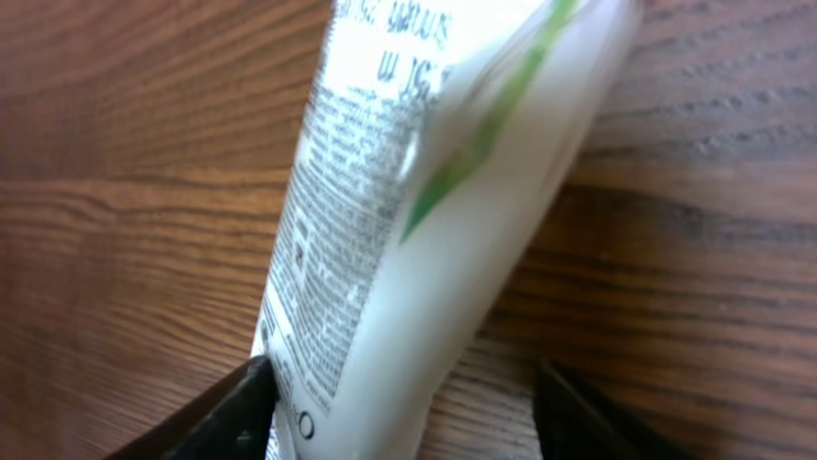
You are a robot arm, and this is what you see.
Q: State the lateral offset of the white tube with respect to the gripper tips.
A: right by 10 mm
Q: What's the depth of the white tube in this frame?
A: 65 mm
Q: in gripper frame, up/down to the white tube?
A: up by 65 mm
